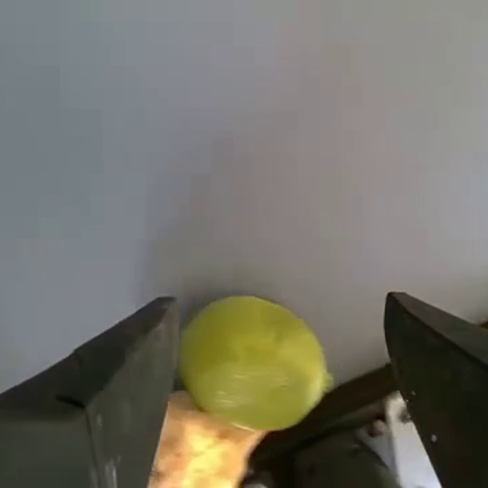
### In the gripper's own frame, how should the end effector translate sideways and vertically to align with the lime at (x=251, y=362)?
The gripper should go 0.4 cm left and 4.3 cm down.

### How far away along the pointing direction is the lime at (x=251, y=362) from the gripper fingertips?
Something like 4.3 cm.

